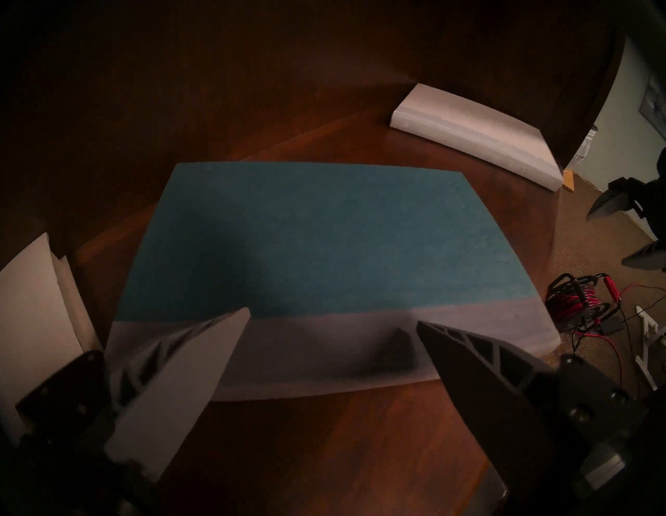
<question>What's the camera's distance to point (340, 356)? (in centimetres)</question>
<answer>10.6 cm</answer>
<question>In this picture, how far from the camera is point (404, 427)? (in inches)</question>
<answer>4.8 in</answer>
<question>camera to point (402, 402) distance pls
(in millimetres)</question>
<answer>128 mm</answer>
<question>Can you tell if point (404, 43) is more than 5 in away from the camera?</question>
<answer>yes</answer>
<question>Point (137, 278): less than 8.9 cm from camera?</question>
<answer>no</answer>
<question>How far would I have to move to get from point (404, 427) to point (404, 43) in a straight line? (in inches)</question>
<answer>18.2 in</answer>
